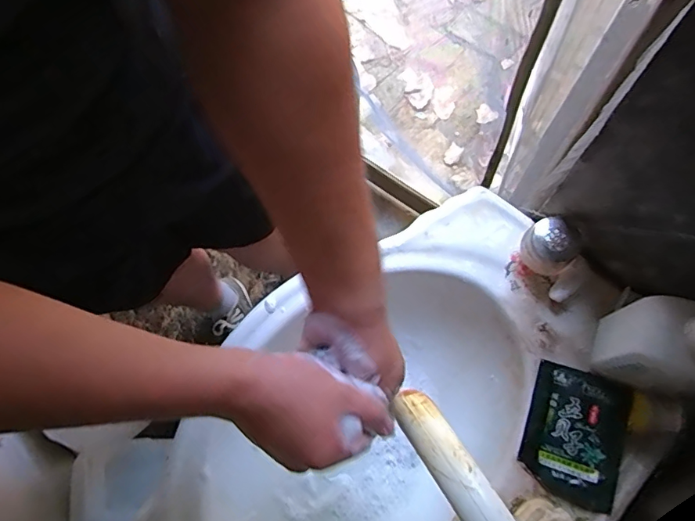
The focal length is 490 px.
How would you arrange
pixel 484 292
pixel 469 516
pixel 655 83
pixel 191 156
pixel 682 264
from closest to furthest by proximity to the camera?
pixel 469 516, pixel 655 83, pixel 682 264, pixel 191 156, pixel 484 292

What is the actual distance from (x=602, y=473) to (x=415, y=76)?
1303 millimetres

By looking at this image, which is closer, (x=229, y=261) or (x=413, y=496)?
(x=413, y=496)

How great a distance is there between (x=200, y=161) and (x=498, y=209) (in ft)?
1.077

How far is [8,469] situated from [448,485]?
3.142 feet

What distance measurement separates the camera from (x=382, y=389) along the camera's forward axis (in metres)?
0.398

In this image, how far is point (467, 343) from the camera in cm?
55.6

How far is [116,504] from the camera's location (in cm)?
84.2

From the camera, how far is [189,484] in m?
0.497

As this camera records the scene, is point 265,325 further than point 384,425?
Yes

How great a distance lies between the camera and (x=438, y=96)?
1.477m

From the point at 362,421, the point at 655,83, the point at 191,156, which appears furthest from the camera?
the point at 191,156

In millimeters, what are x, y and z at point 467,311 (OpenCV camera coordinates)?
(138, 59, 552)

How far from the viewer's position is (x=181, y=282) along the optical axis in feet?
2.973

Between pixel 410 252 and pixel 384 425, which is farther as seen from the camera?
pixel 410 252

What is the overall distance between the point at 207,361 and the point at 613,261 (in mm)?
404

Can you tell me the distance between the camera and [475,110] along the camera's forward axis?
144.0 cm

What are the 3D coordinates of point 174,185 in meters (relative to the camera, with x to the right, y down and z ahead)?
(-0.175, -0.077, 0.505)

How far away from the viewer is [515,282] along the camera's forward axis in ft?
1.738

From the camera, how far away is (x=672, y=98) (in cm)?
31.4

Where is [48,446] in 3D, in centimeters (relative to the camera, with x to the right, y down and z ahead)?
(-60.1, 37.4, 101.0)

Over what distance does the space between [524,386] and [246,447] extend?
310 millimetres

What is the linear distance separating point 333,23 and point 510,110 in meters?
0.505
